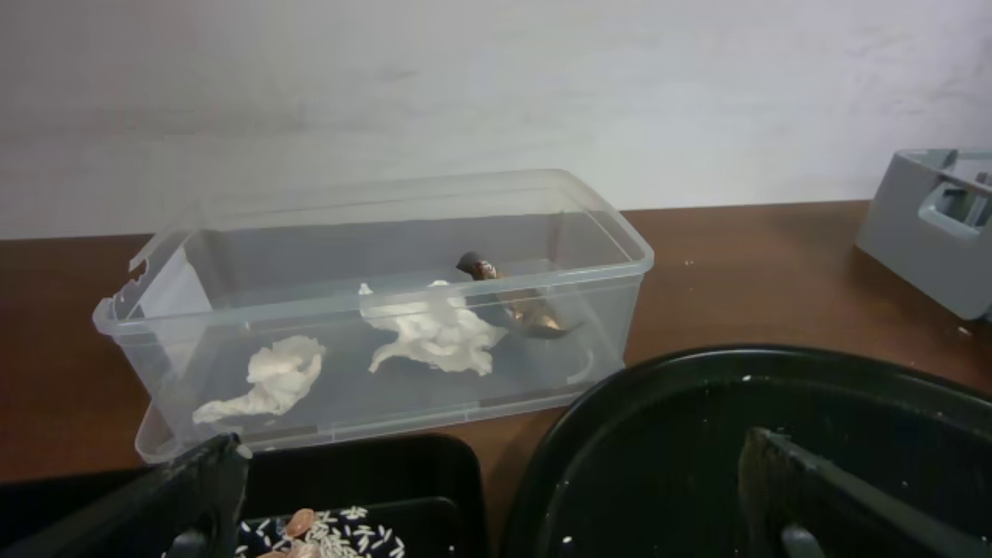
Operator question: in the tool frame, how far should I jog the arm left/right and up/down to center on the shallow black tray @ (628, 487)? right by 7.6 centimetres / down by 15.9 centimetres
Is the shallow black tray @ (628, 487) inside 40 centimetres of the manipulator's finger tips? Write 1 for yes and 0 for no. 1
